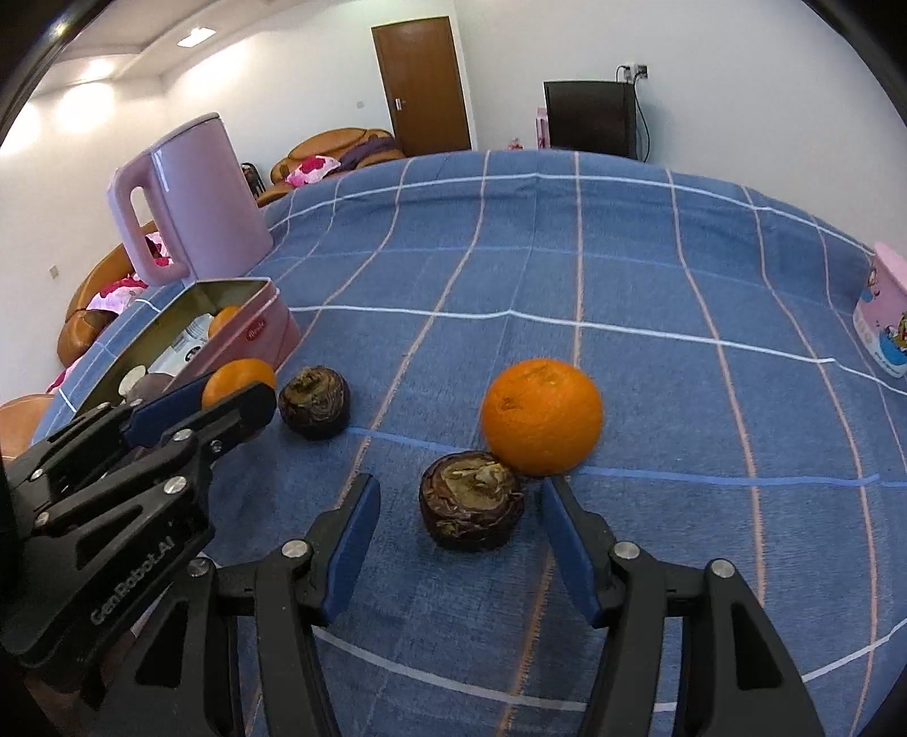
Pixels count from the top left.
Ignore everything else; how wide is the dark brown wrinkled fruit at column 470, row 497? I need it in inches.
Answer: About 1.4 inches.
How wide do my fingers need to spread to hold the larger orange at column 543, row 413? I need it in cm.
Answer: Around 4.3 centimetres across.
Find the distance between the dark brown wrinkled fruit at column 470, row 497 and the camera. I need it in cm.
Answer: Depth: 10.9 centimetres.
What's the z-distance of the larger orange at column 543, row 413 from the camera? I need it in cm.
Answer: About 11.4 centimetres.
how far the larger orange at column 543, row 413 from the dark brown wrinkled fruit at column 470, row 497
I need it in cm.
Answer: Just about 3.7 centimetres.
